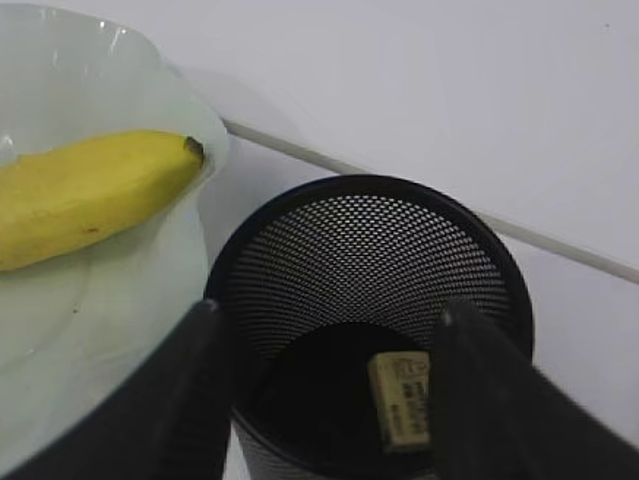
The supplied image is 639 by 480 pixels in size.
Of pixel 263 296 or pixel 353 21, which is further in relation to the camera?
pixel 353 21

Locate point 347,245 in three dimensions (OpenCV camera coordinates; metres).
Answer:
(0.009, 0.002, 0.234)

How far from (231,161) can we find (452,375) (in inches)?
10.17

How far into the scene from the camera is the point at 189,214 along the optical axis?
0.872 ft

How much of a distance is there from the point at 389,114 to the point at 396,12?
3.07 inches

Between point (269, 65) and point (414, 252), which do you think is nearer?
point (414, 252)

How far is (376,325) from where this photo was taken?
287 mm

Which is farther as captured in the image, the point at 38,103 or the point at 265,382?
the point at 38,103

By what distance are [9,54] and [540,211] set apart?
0.254 metres

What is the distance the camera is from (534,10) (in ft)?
1.287

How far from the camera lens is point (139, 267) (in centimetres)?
30.6

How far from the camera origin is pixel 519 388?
89mm

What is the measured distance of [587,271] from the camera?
30.5cm

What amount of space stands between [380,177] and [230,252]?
0.163ft

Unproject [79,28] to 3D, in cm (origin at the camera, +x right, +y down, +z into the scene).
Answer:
(-11.0, -9.7, 32.5)

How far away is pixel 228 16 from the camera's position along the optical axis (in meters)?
0.402

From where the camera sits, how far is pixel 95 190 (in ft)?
0.912
